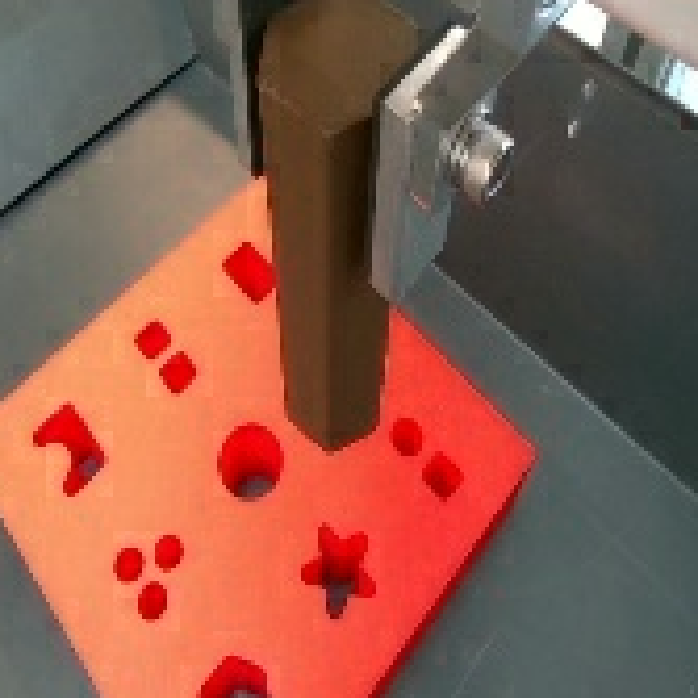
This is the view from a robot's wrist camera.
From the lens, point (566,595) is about 38.5cm away.
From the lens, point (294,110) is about 12.0cm away.
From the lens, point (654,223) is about 34.4cm away.
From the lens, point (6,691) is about 33.9cm away.
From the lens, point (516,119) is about 37.2cm away.
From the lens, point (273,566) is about 32.9cm away.
